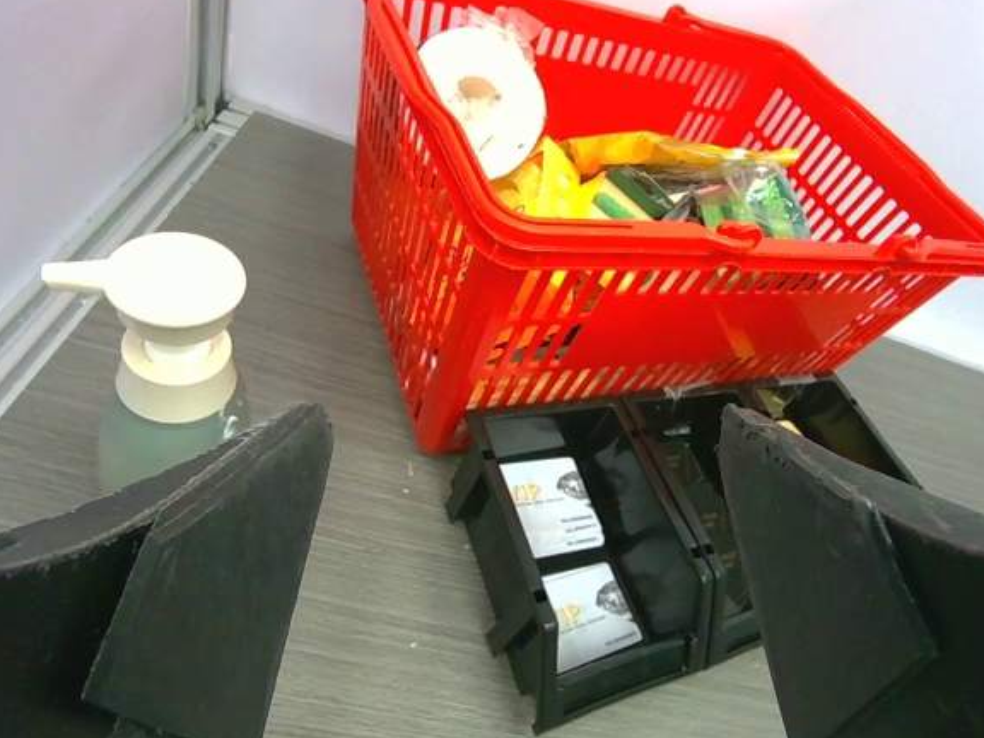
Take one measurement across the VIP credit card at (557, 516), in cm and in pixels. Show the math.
Real size ≈ 6.7 cm
Edge pixels: (536, 461), (571, 550)
Apparent size = √((571 − 536)² + (550 − 461)²) = 96 px
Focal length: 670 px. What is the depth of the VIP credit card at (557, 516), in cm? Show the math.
Distance = focal length × real size ÷ apparent size = 670 × 6.7 ÷ 96 = 46.8 cm
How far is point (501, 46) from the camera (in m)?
0.437
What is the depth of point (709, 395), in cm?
51.9
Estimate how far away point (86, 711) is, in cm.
6.9
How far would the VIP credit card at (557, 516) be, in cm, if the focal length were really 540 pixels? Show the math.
Distance = focal length × real size ÷ apparent size = 540 × 6.7 ÷ 96 = 37.7 cm
